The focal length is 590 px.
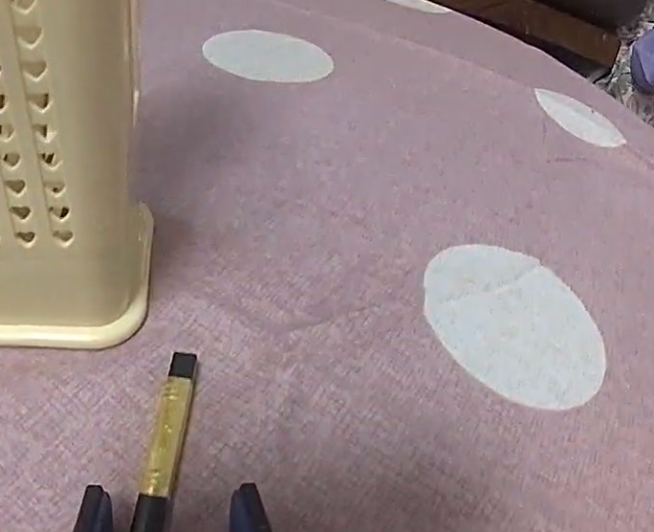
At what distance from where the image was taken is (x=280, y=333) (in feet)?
0.54

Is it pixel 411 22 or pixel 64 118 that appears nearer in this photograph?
pixel 64 118

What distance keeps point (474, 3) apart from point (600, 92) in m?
0.24

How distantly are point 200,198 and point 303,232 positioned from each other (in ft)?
0.13

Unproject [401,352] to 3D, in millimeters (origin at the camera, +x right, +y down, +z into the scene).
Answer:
(22, 24, 169)

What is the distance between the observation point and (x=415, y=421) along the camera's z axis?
153 millimetres

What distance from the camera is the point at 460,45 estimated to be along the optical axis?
373mm

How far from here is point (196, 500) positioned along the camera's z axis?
123 mm

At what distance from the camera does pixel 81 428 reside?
13.0 cm

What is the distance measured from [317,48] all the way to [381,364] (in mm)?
219

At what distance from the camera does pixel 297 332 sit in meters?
0.17

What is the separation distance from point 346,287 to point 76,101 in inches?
4.13

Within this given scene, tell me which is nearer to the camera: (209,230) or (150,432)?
(150,432)

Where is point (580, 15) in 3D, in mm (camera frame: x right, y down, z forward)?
(286, -269, 551)

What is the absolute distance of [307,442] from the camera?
0.464ft

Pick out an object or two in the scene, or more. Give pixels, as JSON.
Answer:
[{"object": "gold band", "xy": [163, 443]}]

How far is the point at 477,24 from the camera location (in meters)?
0.43

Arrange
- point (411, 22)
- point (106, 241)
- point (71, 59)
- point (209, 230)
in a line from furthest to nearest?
point (411, 22) > point (209, 230) > point (106, 241) > point (71, 59)
